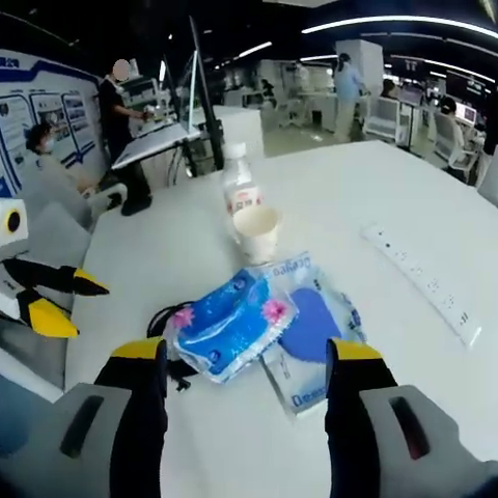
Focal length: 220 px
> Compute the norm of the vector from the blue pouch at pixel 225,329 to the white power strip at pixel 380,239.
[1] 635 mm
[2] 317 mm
2
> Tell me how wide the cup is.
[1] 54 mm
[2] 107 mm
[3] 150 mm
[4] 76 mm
1
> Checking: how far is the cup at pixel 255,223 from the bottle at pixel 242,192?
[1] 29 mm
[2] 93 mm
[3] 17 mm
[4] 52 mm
4
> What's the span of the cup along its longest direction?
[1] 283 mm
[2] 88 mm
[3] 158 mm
2
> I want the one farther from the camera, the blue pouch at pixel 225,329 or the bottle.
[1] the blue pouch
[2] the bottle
2
